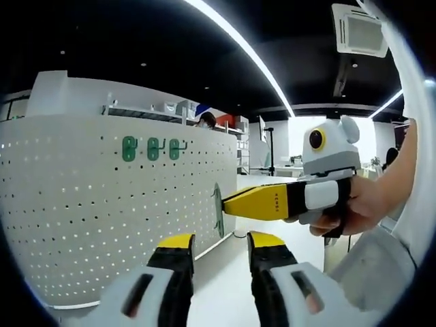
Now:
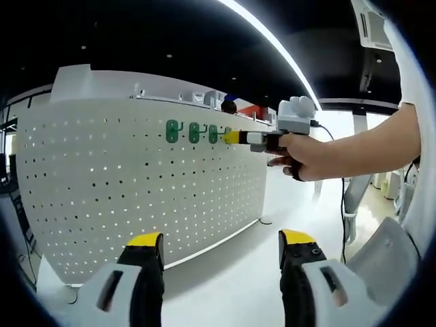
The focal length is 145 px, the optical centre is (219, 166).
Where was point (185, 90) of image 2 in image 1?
[157, 100]
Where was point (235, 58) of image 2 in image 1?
[208, 67]
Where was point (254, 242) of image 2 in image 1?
[228, 258]
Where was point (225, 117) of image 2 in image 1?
[189, 130]
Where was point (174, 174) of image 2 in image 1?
[133, 195]
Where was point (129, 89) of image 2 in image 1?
[102, 98]
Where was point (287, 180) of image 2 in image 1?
hidden
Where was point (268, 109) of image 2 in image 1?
[241, 117]
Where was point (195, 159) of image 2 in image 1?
[155, 178]
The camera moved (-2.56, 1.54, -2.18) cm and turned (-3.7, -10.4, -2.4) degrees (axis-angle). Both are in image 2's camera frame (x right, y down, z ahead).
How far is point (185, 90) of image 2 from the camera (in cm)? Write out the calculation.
In image 1: (157, 100)
Lens distortion: too large to triangulate
Estimated depth ~ 281.1 cm
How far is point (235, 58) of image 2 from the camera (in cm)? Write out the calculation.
In image 1: (208, 67)
Lens distortion: too large to triangulate
Estimated depth ~ 227.0 cm
